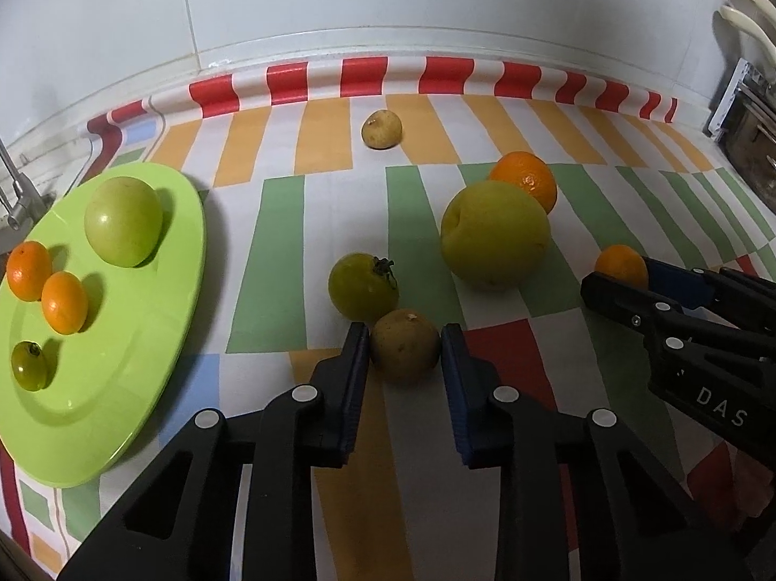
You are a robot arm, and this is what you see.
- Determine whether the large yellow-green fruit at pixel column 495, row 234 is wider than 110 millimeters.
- no
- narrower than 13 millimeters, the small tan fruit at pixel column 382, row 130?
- no
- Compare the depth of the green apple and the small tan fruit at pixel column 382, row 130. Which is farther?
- the small tan fruit
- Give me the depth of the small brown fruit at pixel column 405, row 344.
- 110 millimeters
